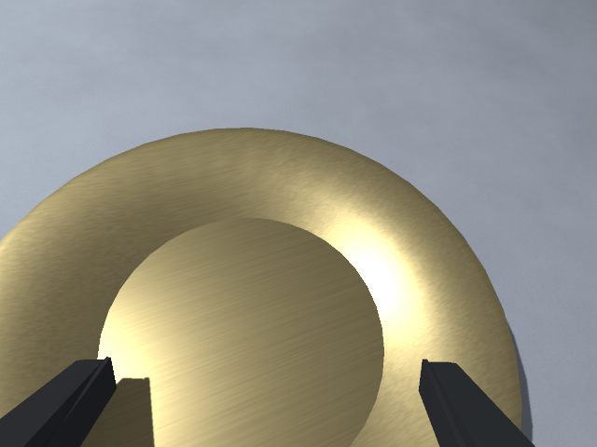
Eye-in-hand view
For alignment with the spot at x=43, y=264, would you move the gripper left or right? left
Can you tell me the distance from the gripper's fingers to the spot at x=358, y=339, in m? around 0.035 m
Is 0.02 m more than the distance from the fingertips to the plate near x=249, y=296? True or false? false
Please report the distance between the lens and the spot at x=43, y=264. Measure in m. around 0.119 m
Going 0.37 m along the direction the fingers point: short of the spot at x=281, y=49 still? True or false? false
